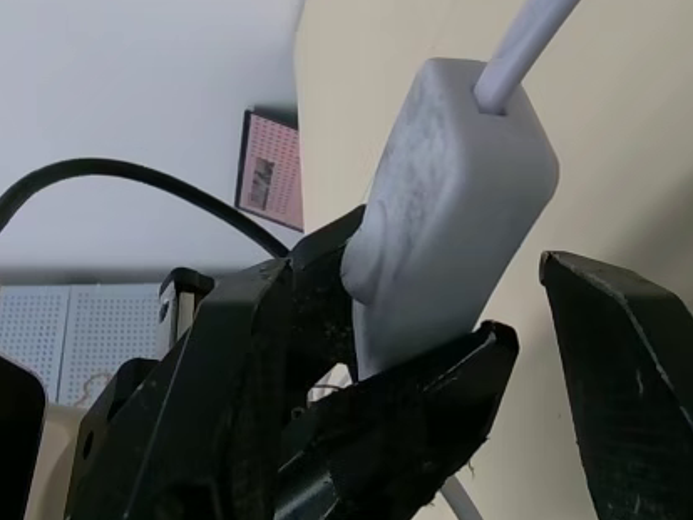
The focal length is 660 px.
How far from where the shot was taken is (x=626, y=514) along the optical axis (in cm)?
7.8

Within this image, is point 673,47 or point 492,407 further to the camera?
point 673,47

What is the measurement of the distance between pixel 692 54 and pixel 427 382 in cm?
12.4

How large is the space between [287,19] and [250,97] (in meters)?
0.127

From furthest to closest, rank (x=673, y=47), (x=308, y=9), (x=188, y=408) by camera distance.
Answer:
(x=308, y=9)
(x=673, y=47)
(x=188, y=408)

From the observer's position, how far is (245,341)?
7.4 cm

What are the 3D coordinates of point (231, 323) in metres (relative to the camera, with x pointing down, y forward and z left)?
(0.007, 0.079, 0.013)

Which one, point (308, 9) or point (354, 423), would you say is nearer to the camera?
point (354, 423)

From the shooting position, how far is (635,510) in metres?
0.075

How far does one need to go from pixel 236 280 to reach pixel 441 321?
0.030 meters

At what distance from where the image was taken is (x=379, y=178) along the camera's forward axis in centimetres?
9.5

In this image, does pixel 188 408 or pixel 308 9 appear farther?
pixel 308 9

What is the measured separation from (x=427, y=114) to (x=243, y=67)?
731 millimetres

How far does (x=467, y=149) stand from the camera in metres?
0.072

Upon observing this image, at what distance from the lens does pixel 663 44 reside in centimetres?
17.1

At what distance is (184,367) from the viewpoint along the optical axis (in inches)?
2.80

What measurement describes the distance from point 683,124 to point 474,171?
0.392ft

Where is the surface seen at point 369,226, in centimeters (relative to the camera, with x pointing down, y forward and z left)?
(-0.5, 9.6, -0.3)

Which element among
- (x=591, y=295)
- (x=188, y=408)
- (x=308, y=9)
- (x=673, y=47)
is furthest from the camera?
(x=308, y=9)

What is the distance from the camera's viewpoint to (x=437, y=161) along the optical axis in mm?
76

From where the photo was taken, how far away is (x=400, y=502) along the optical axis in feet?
0.321

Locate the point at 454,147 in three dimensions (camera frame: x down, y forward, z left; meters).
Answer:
(-0.013, 0.073, -0.012)

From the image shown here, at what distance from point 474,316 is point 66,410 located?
0.112 meters
